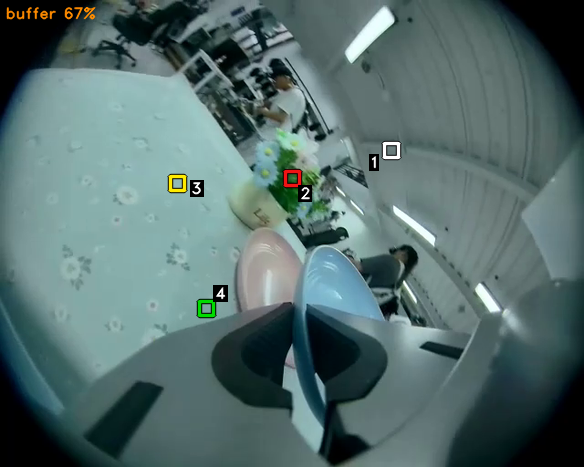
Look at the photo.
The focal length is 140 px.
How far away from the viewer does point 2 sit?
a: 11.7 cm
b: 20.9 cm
b
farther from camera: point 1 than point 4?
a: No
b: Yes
b
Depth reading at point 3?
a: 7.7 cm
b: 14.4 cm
b
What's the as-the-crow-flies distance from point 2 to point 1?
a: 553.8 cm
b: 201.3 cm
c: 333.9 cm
c
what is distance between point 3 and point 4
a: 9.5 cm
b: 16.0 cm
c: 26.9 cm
b
